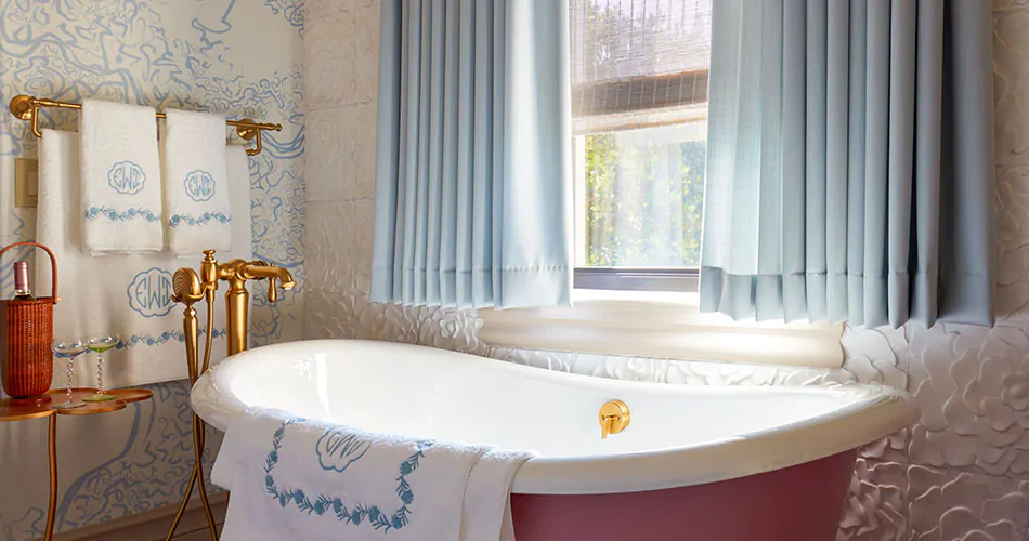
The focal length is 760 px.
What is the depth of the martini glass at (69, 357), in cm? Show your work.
Edge pixels: (69, 342), (70, 409)
Physical size: about 16.4 cm
Size in pixels = sqrt((70 - 69)^2 + (409 - 342)^2) = 67 px
Depth = focal length * physical size / size in pixels = 760 * 16.4 / 67 = 186.0 cm
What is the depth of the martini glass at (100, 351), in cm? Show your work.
Edge pixels: (101, 337), (100, 401)
Physical size: about 16.1 cm
Size in pixels = sqrt((101 - 100)^2 + (401 - 337)^2) = 64 px
Depth = focal length * physical size / size in pixels = 760 * 16.1 / 64 = 191.2 cm
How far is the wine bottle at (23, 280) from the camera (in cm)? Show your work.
Edge pixels: (20, 260), (23, 299)
Physical size: about 9.0 cm
Size in pixels = sqrt((23 - 20)^2 + (299 - 260)^2) = 39 px
Depth = focal length * physical size / size in pixels = 760 * 9.0 / 39 = 175.4 cm
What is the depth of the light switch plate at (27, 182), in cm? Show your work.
Edge pixels: (26, 157), (26, 208)
Physical size: about 13.4 cm
Size in pixels = 208 - 157 = 51 px
Depth = focal length * physical size / size in pixels = 760 * 13.4 / 51 = 199.7 cm
